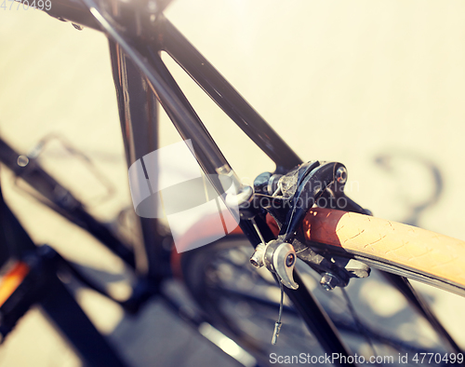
[request] Let's figure out how wide the metal brake lever is. Roughly is fine.
[reply] 2 cm
[request] Estimate depth: the metal brake lever. Roughly is fine.
[reply] 23 cm
